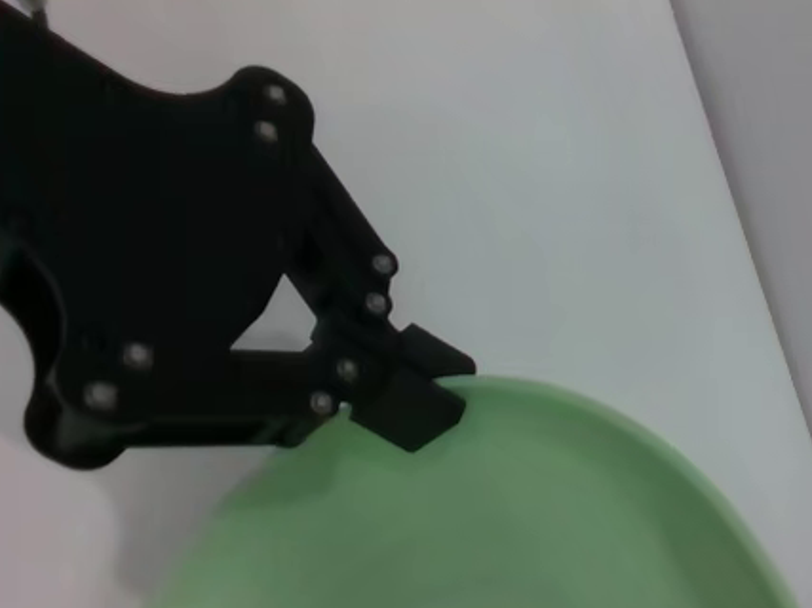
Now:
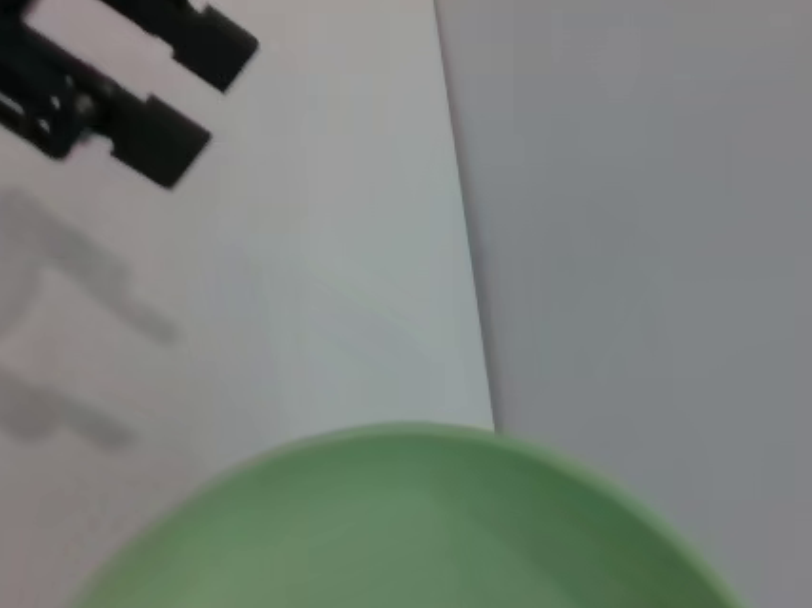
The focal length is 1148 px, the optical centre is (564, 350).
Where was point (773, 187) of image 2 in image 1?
out of view
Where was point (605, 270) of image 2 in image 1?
out of view
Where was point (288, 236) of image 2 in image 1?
[521, 129]
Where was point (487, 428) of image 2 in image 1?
[767, 296]
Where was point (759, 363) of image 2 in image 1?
out of view
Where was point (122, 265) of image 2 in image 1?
[367, 209]
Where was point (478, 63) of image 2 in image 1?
out of view
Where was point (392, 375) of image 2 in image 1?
[659, 262]
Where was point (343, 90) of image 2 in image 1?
out of view
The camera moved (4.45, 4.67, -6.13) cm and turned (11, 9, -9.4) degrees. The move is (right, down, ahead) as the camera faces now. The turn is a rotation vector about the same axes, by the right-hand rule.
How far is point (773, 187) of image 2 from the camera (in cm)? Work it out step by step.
Match in image 1: out of view, so can't triangulate
Depth ≈ 52.0 cm
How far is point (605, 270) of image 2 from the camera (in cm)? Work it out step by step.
Match in image 1: out of view, so can't triangulate
Depth ≈ 58.5 cm
